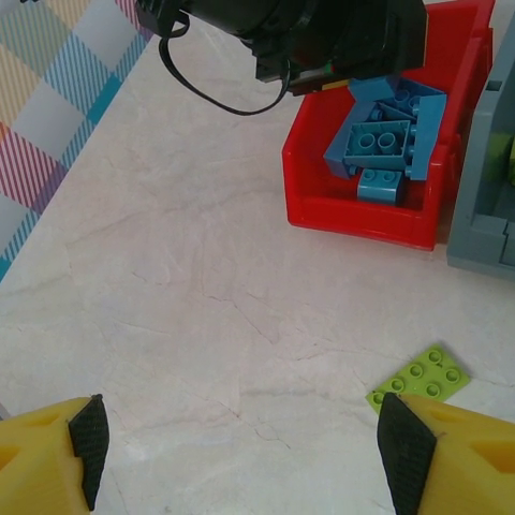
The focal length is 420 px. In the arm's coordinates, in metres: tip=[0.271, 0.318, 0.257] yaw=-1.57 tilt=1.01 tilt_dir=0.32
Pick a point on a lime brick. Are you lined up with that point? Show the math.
Lime brick: pixel (431, 376)
Spot straight below the gripper: (401, 456)
Offset right in the picture ≈ 0.030 m
Offset up in the picture ≈ 0.049 m
Picture right, in the arm's axes = (cos(yaw), sin(yaw)) = (cos(-1.57), sin(-1.57)) = (0.001, -1.000)
Picture up, in the arm's axes = (-sin(yaw), cos(yaw)) = (1.000, 0.001)
Move = offset right · picture right + offset up · picture up = 0.030 · (0.001, -1.000) + 0.049 · (1.000, 0.001) = (0.049, -0.030) m
Target = tip + move = (0.271, 0.318) + (0.049, -0.030) = (0.320, 0.288) m
Distance to move = √(0.049² + (-0.030)²) = 0.057 m
Lined up (within 0.02 m)? 0.057 ≥ 0.02, so no
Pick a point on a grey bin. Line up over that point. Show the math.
Grey bin: pixel (513, 233)
Spot straight below the gripper: (401, 456)
Offset right in the picture ≈ 0.093 m
Offset up in the picture ≈ 0.116 m
Picture right, in the arm's axes = (cos(yaw), sin(yaw)) = (cos(-1.57), sin(-1.57)) = (0.001, -1.000)
Picture up, in the arm's axes = (-sin(yaw), cos(yaw)) = (1.000, 0.001)
Move = offset right · picture right + offset up · picture up = 0.093 · (0.001, -1.000) + 0.116 · (1.000, 0.001) = (0.116, -0.093) m
Target = tip + move = (0.271, 0.318) + (0.116, -0.093) = (0.387, 0.225) m
Distance to move = √(0.116² + (-0.093)²) = 0.149 m
Lined up before the move (within 0.02 m)? 0.149 ≥ 0.02, so no
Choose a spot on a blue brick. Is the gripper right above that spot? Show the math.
Blue brick: pixel (380, 187)
Spot straight below the gripper: (401, 456)
Offset right in the picture ≈ 0.022 m (measured parallel to the ground, though from here the point appears left of the landing spot)
Offset up in the picture ≈ 0.192 m
Picture right, in the arm's axes = (cos(yaw), sin(yaw)) = (cos(-1.57), sin(-1.57)) = (0.001, -1.000)
Picture up, in the arm's axes = (-sin(yaw), cos(yaw)) = (1.000, 0.001)
Move = offset right · picture right + offset up · picture up = 0.022 · (0.001, -1.000) + 0.192 · (1.000, 0.001) = (0.192, -0.022) m
Target = tip + move = (0.271, 0.318) + (0.192, -0.022) = (0.463, 0.296) m
Distance to move = √(0.192² + (-0.022)²) = 0.193 m
Lined up (within 0.02 m)? 0.193 ≥ 0.02, so no
